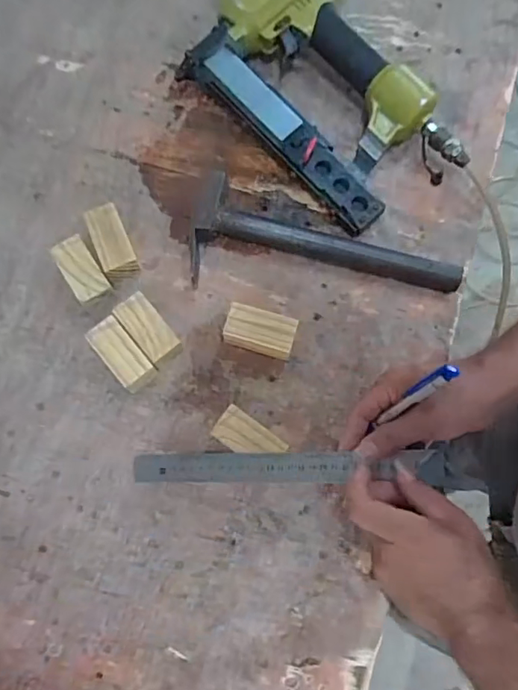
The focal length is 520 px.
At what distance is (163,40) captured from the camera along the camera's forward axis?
651 mm

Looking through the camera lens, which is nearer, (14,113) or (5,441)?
(5,441)

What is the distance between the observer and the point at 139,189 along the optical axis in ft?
1.975

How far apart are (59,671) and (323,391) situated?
378mm

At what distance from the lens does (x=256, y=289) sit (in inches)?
22.93

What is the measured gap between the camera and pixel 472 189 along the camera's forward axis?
2.011 feet

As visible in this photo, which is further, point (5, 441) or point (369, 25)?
point (369, 25)

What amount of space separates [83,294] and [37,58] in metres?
0.315

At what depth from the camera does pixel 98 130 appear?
0.618m

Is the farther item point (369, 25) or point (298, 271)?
point (369, 25)

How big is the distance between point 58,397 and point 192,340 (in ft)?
0.505

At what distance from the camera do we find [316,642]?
0.491 metres

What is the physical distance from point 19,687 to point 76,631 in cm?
7.0

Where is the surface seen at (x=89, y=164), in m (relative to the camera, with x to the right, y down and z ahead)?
(-0.196, -0.208, 0.608)

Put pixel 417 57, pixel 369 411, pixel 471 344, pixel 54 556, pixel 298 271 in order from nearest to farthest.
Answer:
pixel 369 411 → pixel 54 556 → pixel 298 271 → pixel 417 57 → pixel 471 344

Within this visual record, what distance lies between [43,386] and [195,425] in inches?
6.59

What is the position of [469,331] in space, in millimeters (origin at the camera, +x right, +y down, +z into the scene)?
(545, -33, 1379)

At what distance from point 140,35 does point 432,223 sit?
1.379ft

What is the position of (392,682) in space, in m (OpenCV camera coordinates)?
(0.296, 0.752, 1.131)

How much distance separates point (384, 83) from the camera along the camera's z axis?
590 mm

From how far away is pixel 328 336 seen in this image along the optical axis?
0.569m

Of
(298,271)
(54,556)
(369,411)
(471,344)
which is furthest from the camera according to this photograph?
(471,344)

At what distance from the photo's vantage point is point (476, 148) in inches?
24.68
